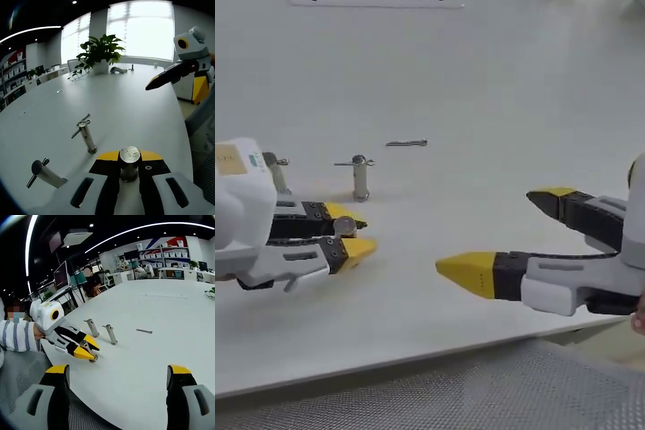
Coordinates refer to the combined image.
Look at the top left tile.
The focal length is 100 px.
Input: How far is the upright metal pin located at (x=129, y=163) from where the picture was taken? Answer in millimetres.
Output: 74 mm
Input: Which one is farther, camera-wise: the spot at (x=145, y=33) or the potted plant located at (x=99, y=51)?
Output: the spot at (x=145, y=33)
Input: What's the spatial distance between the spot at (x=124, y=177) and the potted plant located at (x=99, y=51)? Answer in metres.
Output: 0.806 m
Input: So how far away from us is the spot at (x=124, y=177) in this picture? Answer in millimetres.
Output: 98 mm
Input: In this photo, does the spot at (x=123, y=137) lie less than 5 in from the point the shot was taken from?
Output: no
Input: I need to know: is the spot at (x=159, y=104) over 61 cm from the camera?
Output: no
